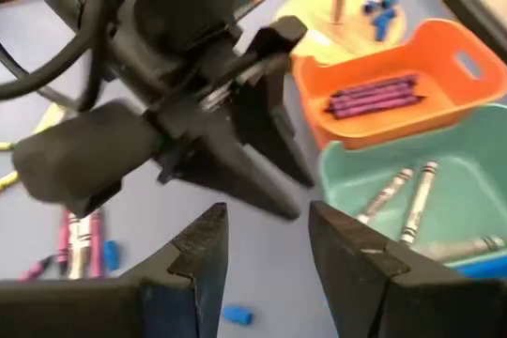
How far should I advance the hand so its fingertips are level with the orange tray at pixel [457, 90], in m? ~0.194 meters
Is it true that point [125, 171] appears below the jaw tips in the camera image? no
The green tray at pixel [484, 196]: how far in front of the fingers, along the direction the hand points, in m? ~0.128 meters
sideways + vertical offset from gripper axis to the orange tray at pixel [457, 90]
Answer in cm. 19.4 centimeters to the right; 2.3 centimeters up
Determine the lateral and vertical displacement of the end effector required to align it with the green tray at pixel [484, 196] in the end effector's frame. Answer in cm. 19.1 centimeters to the right; 5.4 centimeters down
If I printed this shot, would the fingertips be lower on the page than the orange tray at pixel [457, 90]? yes
